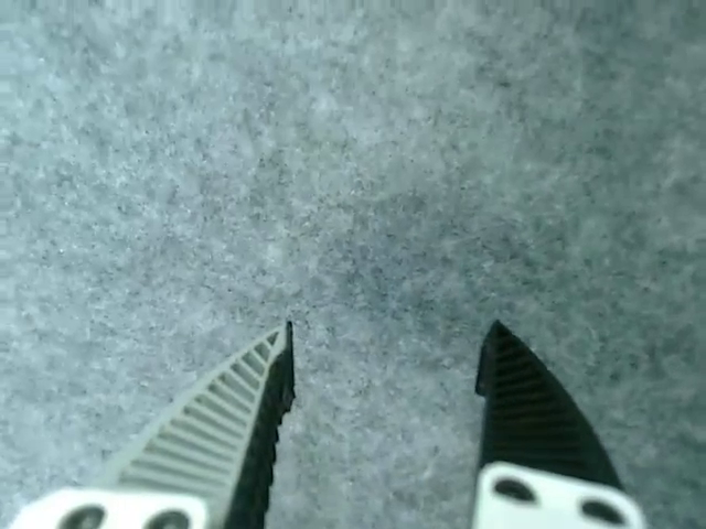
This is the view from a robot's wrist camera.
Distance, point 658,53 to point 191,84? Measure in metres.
It's about 0.125 metres.
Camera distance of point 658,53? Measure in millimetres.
132 millimetres from the camera.
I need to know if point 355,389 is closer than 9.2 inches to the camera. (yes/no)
Yes.
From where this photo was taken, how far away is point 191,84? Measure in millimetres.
Estimated at 137 millimetres.
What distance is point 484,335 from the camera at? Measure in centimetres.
About 14.5 centimetres from the camera.
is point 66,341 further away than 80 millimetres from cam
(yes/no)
Yes.
